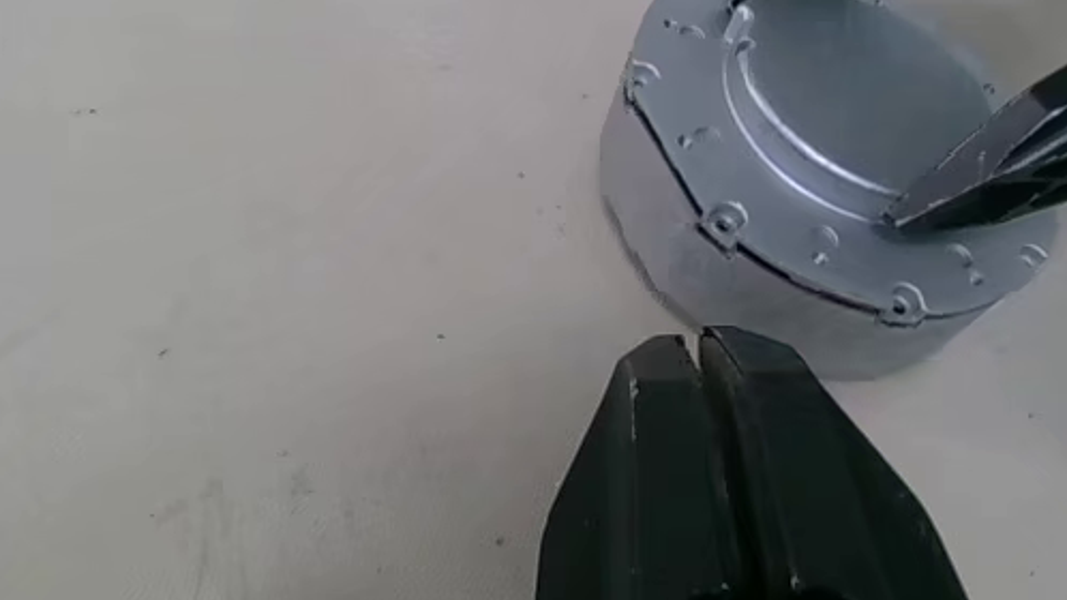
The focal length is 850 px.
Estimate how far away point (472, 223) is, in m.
0.17
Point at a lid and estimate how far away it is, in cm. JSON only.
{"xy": [836, 116], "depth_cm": 15.8}
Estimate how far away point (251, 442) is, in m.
0.14
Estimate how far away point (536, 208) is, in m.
0.18
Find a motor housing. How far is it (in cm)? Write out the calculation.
Location: (770, 305)
Opposite edges: (617, 94), (1043, 263)
Apparent span = sqrt((1043 - 617)^2 + (263 - 94)^2) = 458 px
True span ≈ 8.5 cm
Distance from the camera = focal length * true span / apparent span = 850 * 8.5 / 458 = 15.8 cm
